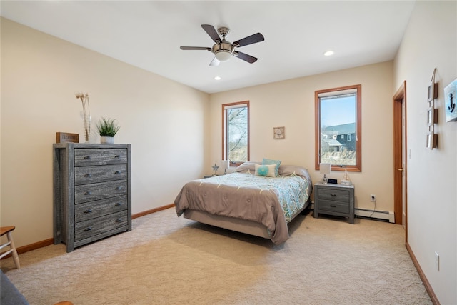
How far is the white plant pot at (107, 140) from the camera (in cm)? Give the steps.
Edge pixels: (100, 139), (114, 140)
Real size ≈ 20.8 cm
Size in pixels = sqrt((114 - 100)^2 + (140 - 139)^2) = 14 px
Focal length ≈ 210 px
Depth = focal length * real size / size in pixels = 210 * 20.8 / 14 = 312.0 cm
